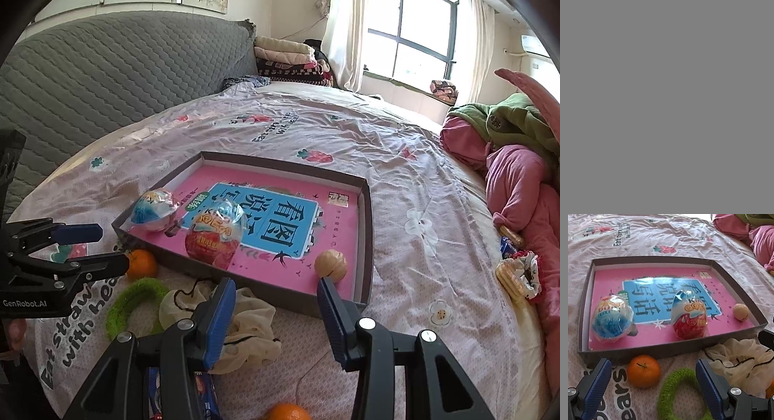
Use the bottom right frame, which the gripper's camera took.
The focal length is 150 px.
> Could you work out the distance between the shallow brown tray at pixel (583, 310) and the red wrapped egg at pixel (690, 318)? Use mm.
148 millimeters
> What is the longest measurement of the red wrapped egg at pixel (690, 318)? Use mm.
64 millimeters
> Not the length, the width: how wide is the red wrapped egg at pixel (690, 318)? Use mm.
45 millimeters
> I want the one farther from the camera, the blue wrapped egg at pixel (611, 322) or the shallow brown tray at pixel (583, 310).
the shallow brown tray
> What depth does the camera see the red wrapped egg at pixel (690, 318) at? Use mm.
180 millimeters
